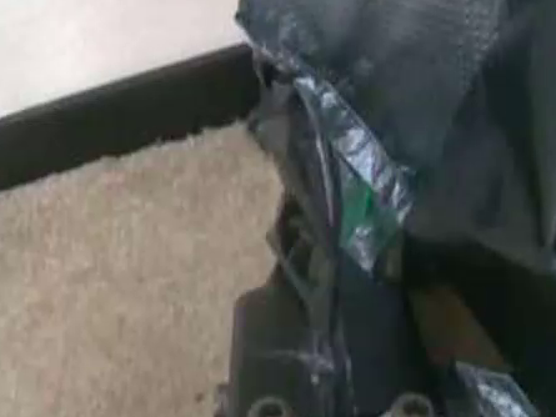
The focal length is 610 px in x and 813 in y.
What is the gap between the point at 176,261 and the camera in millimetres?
441

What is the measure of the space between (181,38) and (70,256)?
15.2cm

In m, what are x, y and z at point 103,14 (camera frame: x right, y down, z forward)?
(-0.130, -0.108, 0.450)

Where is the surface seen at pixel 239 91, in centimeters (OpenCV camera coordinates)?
(-3.2, -7.2, 49.8)

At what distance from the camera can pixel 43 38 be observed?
1.483 ft

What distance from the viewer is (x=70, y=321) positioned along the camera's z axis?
0.425 metres

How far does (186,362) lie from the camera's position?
15.61 inches

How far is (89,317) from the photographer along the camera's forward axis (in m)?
0.424

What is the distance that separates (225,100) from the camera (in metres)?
0.500

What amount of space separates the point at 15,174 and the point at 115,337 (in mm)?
159

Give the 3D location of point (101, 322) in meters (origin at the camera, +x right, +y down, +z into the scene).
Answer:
(-0.123, 0.060, 0.421)

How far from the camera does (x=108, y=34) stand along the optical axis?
45.9cm

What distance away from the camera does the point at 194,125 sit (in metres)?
0.503

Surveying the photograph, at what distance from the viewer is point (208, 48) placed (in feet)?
1.574

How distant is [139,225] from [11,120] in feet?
0.406

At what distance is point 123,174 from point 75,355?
4.98 inches
